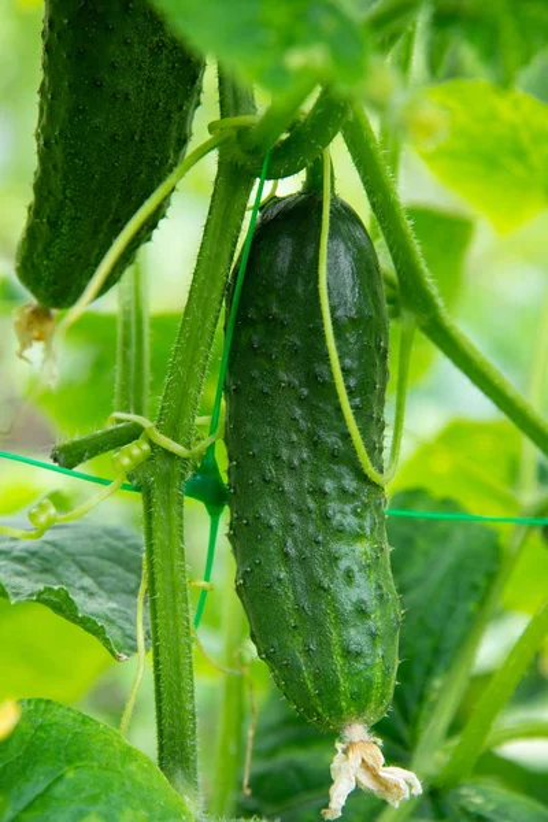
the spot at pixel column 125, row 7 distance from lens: 35.8 centimeters
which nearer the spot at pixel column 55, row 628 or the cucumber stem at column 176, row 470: the cucumber stem at column 176, row 470
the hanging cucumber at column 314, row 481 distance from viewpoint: 34.9 centimeters
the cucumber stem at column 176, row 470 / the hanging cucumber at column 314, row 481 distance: 2.9 centimeters
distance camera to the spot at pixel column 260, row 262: 35.3 centimeters
